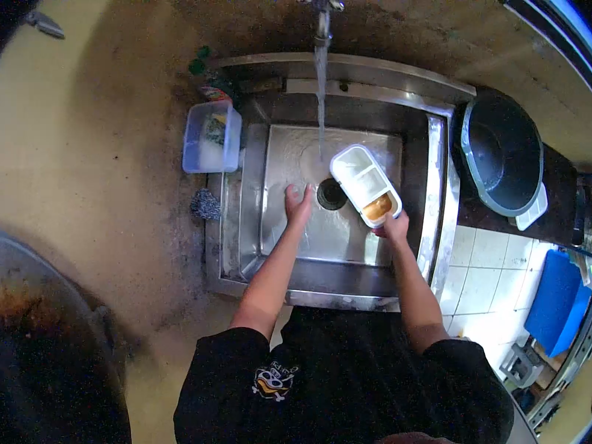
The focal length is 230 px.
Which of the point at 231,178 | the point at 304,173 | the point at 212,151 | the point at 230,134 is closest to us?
the point at 230,134

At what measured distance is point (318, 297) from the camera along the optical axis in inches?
22.38

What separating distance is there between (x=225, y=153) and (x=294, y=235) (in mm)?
249

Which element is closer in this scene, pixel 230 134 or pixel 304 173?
pixel 230 134

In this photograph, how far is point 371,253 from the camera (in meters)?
0.773

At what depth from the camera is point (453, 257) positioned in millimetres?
1183

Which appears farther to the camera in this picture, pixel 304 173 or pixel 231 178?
pixel 304 173

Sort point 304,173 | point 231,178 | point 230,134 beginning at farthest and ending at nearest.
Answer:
point 304,173, point 231,178, point 230,134

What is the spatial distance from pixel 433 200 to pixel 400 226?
117 millimetres

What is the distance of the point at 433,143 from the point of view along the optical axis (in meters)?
0.507

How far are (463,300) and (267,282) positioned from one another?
1.475 metres

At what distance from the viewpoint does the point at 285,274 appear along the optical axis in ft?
1.592

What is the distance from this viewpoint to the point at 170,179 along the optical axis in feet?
1.407

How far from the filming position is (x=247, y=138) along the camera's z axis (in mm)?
748

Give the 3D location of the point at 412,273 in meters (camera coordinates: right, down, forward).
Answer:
(0.267, 0.116, 0.464)

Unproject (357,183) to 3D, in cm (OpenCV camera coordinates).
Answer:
(17.9, -11.4, 64.1)

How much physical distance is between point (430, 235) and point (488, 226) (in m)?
0.305

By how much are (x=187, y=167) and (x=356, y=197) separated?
455 millimetres

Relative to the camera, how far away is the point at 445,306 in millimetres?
1221

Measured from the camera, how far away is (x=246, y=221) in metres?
0.784

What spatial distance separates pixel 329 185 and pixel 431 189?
1.179 feet

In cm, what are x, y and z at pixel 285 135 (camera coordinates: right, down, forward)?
(-3.9, -30.5, 75.7)
